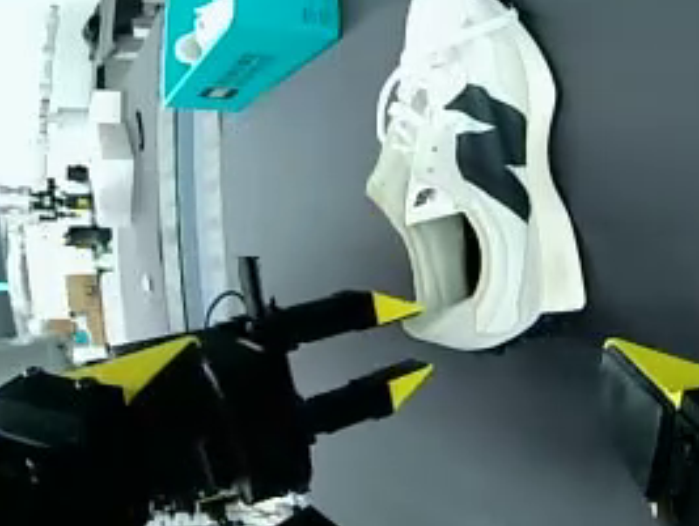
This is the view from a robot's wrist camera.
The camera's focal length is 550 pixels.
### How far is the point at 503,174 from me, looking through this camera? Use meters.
The point at 503,174 sits about 0.349 m away.

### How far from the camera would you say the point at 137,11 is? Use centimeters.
Close to 322.7 cm.

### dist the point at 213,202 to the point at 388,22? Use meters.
Around 0.653 m.

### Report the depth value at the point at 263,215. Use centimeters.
85.9 cm from the camera.

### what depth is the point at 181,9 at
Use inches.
Somewhere near 33.9 in.

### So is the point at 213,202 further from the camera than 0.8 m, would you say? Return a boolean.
True

